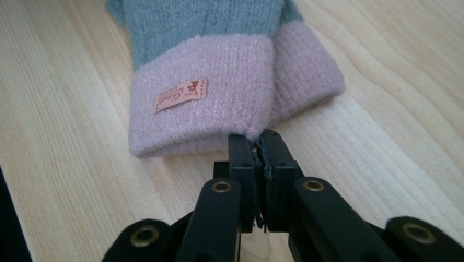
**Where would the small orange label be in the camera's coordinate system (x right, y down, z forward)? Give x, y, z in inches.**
(-0.9, -0.8, 4.7)

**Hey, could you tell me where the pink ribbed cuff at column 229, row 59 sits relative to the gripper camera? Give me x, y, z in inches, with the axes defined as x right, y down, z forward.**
(0.0, -1.4, 4.8)

